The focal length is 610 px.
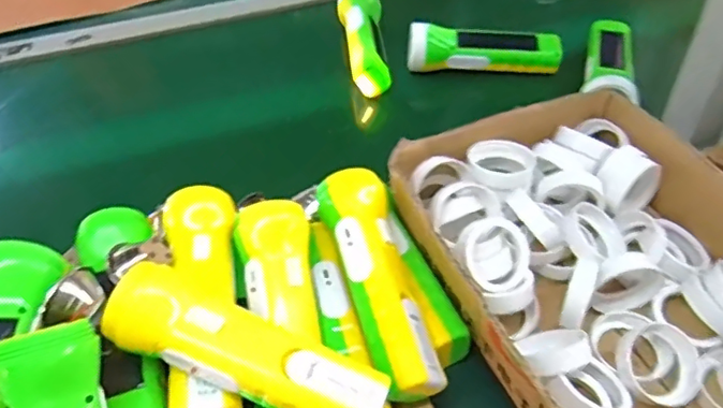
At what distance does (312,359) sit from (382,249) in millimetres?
98

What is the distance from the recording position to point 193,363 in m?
0.348

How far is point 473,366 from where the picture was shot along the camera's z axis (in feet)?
1.409

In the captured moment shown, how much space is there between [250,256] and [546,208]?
0.769 feet

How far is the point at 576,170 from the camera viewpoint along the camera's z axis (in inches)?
19.18

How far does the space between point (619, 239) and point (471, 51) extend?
0.292 meters

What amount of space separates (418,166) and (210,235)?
16.6 centimetres

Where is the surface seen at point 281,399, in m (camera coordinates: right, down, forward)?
(-0.044, 0.108, 0.338)

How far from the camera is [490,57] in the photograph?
685mm

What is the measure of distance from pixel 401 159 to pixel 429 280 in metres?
0.096

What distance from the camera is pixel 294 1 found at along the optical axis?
0.841 metres

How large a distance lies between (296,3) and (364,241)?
1.723ft

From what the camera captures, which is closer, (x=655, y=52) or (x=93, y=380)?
(x=93, y=380)

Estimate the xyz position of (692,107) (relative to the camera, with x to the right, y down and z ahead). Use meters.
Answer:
(0.297, -0.086, 0.549)

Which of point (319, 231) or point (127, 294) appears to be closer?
point (127, 294)

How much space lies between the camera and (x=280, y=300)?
0.397m

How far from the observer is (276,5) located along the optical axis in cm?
83.5

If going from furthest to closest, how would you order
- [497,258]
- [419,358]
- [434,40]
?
1. [434,40]
2. [497,258]
3. [419,358]

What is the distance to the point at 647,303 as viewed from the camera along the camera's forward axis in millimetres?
455

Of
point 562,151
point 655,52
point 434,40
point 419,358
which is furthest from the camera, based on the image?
point 655,52

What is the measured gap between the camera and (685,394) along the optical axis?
0.403 metres

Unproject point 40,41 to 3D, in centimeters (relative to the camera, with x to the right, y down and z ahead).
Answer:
(-40.6, -20.5, 77.5)
